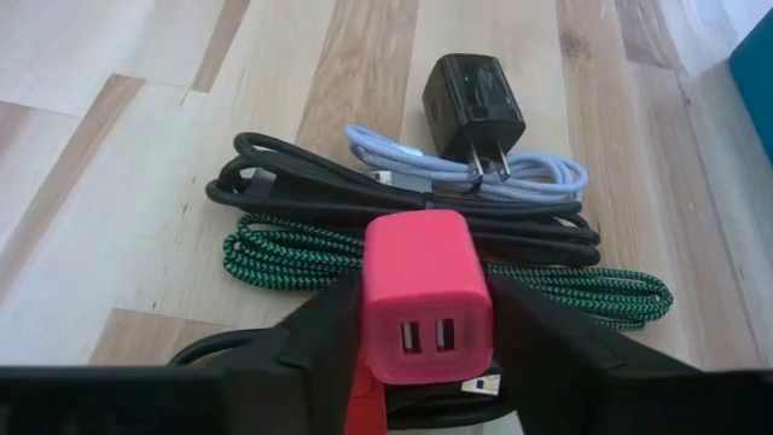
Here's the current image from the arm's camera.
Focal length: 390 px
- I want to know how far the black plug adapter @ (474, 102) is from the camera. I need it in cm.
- 16.1 cm.
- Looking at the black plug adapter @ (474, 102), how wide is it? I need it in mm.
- 49 mm.
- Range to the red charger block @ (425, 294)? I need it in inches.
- 3.7 in.
